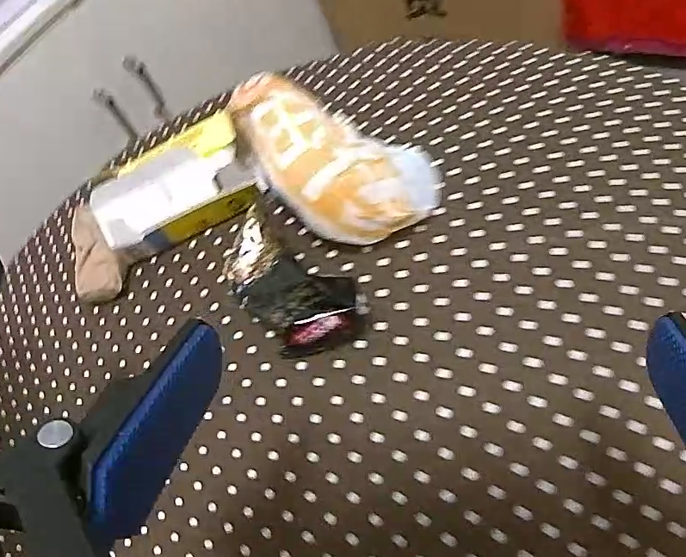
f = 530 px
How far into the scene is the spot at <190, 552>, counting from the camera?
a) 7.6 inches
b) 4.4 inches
a)
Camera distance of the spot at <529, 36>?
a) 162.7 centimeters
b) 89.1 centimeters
b)
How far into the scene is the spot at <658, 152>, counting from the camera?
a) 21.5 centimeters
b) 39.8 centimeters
a)
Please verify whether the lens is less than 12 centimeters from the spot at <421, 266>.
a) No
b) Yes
a)
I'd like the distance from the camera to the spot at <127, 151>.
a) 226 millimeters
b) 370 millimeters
b)
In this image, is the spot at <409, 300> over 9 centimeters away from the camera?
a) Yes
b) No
a)
